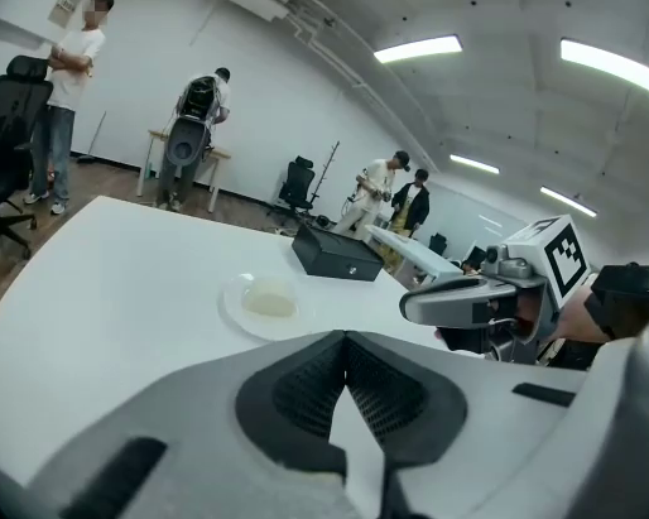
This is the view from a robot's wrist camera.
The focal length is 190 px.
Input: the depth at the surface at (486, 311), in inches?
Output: About 4.9 in from the camera.
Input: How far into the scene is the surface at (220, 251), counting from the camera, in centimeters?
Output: I'd say 36.0 cm.
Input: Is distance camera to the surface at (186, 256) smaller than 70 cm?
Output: yes
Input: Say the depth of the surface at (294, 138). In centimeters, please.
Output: Roughly 300.7 cm.
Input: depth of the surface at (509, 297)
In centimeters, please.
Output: Roughly 12.0 cm.
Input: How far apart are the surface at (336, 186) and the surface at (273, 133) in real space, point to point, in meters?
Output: My estimate is 1.757 m.
